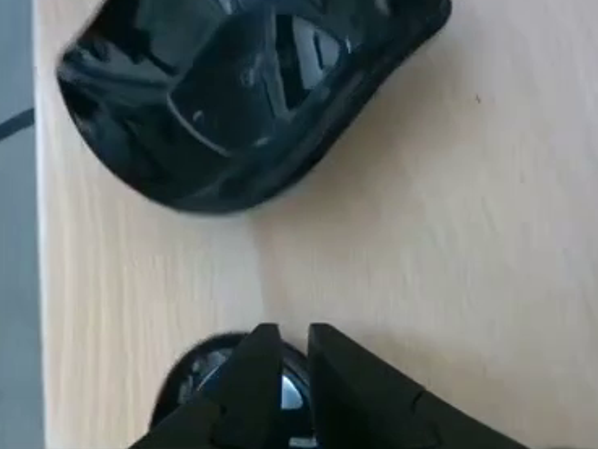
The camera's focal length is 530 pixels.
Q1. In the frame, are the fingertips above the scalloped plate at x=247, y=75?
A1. no

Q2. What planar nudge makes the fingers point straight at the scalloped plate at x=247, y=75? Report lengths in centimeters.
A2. 1.1 centimeters left, then 5.4 centimeters up

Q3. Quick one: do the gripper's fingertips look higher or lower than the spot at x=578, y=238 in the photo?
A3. lower

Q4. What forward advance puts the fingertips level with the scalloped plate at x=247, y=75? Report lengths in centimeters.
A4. 4.4 centimeters

